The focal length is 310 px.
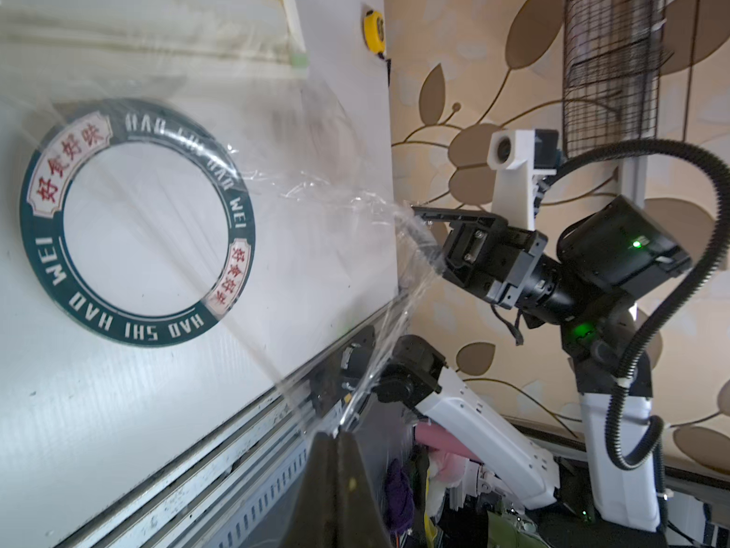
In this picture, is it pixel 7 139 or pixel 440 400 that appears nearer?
pixel 7 139

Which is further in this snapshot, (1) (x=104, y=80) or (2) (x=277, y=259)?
(2) (x=277, y=259)

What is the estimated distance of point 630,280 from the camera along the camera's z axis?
0.964 ft

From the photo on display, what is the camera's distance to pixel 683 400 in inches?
24.05

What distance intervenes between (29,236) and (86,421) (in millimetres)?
125

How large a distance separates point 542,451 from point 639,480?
0.122m

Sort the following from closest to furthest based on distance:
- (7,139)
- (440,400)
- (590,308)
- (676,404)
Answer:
1. (7,139)
2. (590,308)
3. (440,400)
4. (676,404)

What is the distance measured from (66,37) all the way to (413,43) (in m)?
0.658

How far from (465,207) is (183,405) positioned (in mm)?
626

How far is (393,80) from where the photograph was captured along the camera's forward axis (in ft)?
2.346

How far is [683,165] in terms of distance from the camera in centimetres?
54.4

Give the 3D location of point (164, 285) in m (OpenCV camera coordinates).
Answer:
(-0.172, 0.010, 0.253)

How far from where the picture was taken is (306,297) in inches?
16.91

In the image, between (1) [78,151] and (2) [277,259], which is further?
(2) [277,259]

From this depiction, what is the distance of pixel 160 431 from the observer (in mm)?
253

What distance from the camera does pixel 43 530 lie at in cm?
18.8

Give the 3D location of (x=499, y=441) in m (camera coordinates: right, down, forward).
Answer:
(0.174, 0.207, 0.435)

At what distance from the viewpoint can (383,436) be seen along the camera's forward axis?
0.665m

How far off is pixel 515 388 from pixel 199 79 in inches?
30.65

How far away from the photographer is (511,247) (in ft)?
0.977

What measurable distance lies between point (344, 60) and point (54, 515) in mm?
593

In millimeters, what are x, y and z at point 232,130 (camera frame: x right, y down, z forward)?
(-138, -138, 310)

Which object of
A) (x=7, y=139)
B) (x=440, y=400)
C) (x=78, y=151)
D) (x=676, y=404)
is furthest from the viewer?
(x=676, y=404)
